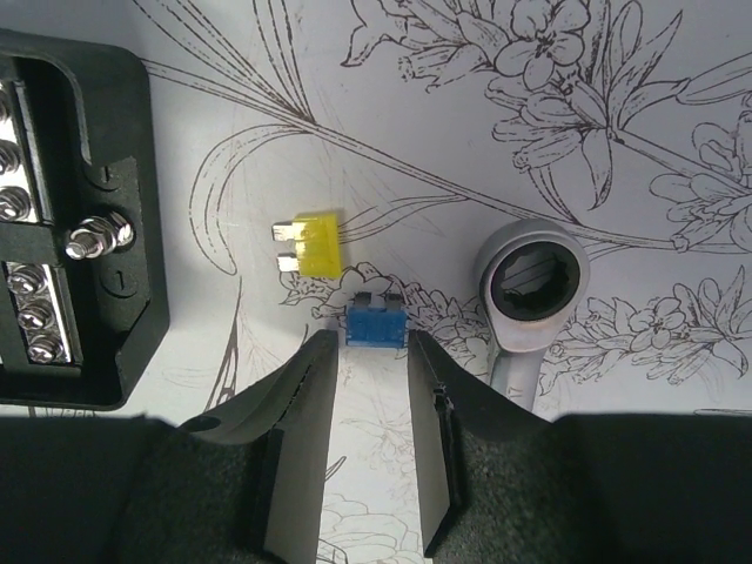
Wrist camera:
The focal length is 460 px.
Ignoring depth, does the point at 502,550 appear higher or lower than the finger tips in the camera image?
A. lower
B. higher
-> A
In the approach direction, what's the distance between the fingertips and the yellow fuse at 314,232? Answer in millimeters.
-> 13 millimeters
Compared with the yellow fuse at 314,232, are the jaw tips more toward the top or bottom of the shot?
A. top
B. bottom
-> B
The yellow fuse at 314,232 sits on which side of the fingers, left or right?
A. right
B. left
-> B
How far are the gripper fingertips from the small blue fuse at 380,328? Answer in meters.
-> 0.010 meters
